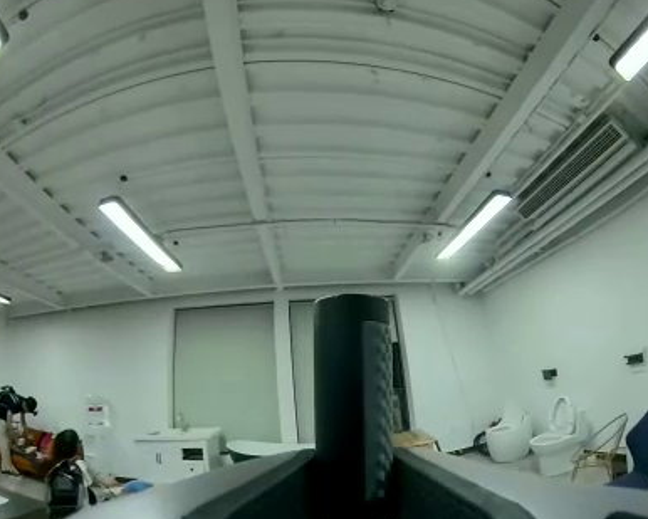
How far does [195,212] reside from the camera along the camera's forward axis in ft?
7.873

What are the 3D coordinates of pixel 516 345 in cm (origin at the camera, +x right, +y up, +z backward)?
(279.9, -110.7, -291.6)

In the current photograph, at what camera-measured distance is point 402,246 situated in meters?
3.219

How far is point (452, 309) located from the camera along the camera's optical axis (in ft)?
12.284

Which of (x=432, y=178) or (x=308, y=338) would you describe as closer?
(x=432, y=178)

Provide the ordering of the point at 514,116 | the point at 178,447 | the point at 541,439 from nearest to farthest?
the point at 514,116
the point at 541,439
the point at 178,447

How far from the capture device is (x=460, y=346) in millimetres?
3434

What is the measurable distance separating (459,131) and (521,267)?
7.657ft

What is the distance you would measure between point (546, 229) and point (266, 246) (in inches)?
118.88

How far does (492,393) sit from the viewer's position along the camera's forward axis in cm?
305.4

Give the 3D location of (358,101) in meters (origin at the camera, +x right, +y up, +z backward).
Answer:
(0.198, 1.030, -1.590)

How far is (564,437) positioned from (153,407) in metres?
5.092

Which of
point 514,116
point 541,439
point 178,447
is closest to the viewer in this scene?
point 514,116

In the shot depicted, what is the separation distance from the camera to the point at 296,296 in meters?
3.792

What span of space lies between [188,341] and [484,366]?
460.1 centimetres

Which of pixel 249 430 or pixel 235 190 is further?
pixel 249 430

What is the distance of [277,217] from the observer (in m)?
2.622

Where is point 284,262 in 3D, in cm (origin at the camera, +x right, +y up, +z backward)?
(-53.6, -3.8, -348.8)

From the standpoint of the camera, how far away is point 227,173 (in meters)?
2.064

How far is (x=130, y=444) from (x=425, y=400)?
4.335 meters

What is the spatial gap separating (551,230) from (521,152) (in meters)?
1.053

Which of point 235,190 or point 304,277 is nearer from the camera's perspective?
point 235,190

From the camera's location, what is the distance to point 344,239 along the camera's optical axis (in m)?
3.053
